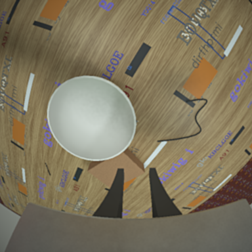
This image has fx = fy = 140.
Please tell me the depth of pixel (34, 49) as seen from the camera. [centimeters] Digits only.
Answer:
21.7
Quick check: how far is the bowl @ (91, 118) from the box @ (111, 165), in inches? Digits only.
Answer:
4.7
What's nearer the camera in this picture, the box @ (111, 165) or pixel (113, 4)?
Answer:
pixel (113, 4)
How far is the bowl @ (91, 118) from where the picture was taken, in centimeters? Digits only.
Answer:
28.7
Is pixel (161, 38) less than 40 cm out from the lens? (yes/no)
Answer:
yes
